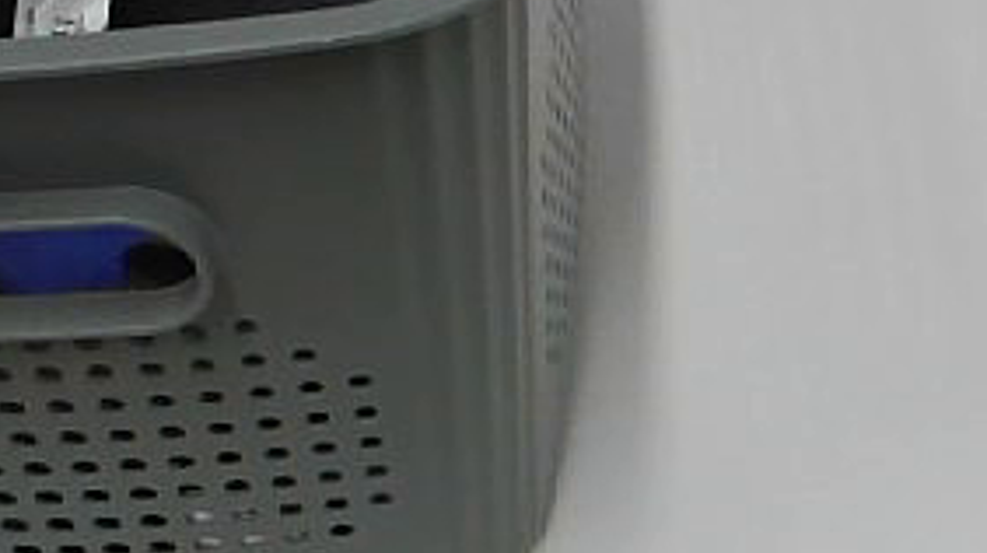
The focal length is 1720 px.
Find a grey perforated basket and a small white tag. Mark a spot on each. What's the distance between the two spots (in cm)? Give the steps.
Grey perforated basket: pixel (309, 435), depth ≈ 37.5 cm
Small white tag: pixel (85, 5), depth ≈ 45.5 cm
Offset across the image ≈ 13.4 cm
Depth offset = 45.5 - 37.5 = 8.0 cm
Total distance = √(offset across the image² + depth offset²) = √(13.4² + 8.0²) = 15.6 cm
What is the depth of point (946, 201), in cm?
54.9
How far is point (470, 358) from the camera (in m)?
0.369
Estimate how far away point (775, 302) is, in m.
0.519
